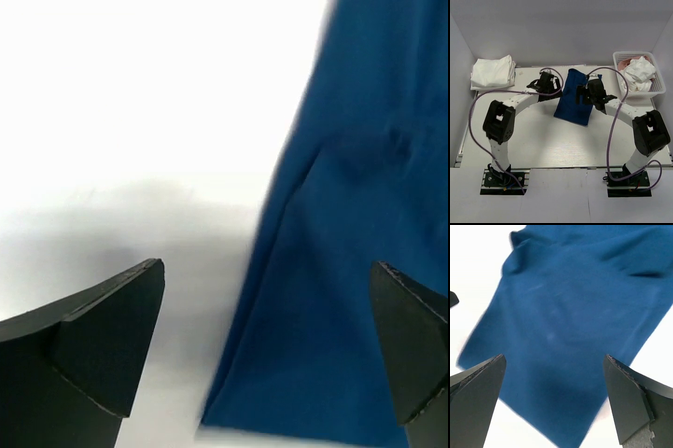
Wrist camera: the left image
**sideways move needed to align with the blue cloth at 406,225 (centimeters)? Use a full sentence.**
The TCP must translate sideways to align with the blue cloth at 406,225, by 8.6 centimeters to the right.

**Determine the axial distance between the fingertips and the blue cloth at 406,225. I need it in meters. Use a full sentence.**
The approach depth from the fingertips to the blue cloth at 406,225 is about 0.067 meters.

